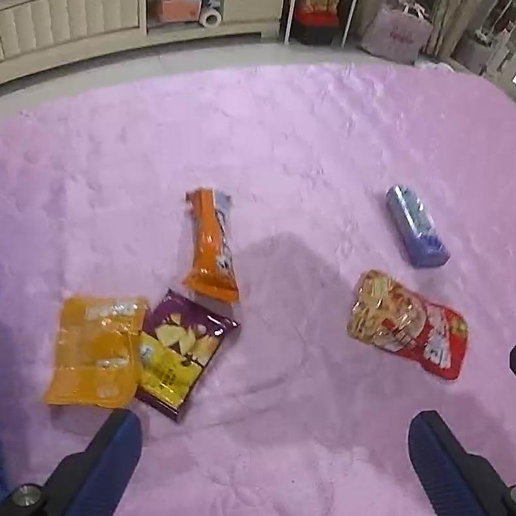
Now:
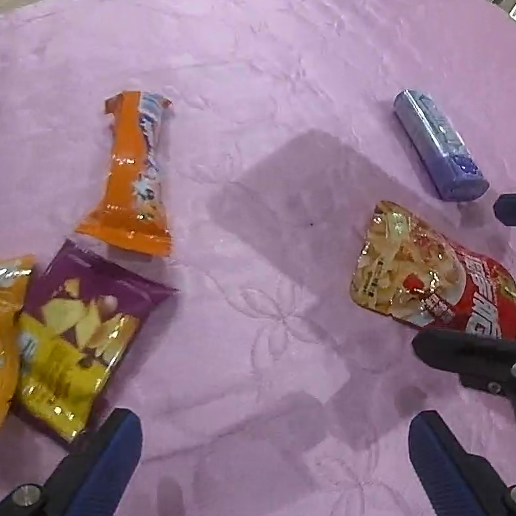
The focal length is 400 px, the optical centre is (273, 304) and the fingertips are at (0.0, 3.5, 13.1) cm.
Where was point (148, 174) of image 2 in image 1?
[224, 251]
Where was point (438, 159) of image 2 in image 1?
[413, 238]
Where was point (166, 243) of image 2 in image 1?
[236, 295]
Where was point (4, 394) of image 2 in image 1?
[132, 379]
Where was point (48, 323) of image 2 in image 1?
[160, 339]
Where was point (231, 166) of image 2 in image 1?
[272, 245]
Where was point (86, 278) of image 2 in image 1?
[184, 313]
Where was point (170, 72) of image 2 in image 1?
[227, 170]
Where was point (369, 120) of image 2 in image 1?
[367, 209]
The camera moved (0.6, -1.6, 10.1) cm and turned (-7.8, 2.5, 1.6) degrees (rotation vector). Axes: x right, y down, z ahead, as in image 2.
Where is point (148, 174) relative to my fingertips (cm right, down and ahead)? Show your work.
In image 1: (224, 251)
Lens distortion: too large to triangulate
Estimated depth ≈ 15.0 cm
Right of the camera ≈ -5.0 cm
Down from the camera ≈ -5.3 cm
From the fingertips = (right, down, depth) - fingertips = (-5.0, -5.3, 15.0) - (0.0, 3.5, 13.1) = (-5.0, -8.8, 1.9) cm
Is that point where the fingertips would close? no
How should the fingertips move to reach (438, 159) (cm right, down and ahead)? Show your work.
In image 1: (413, 238)
Lens distortion: too large to triangulate
Estimated depth ≈ 19.3 cm
Right of the camera ≈ 8.9 cm
Down from the camera ≈ -7.9 cm
From the fingertips = (right, down, depth) - fingertips = (8.9, -7.9, 19.3) - (0.0, 3.5, 13.1) = (8.9, -11.4, 6.2) cm
Is that point where the fingertips would close? no
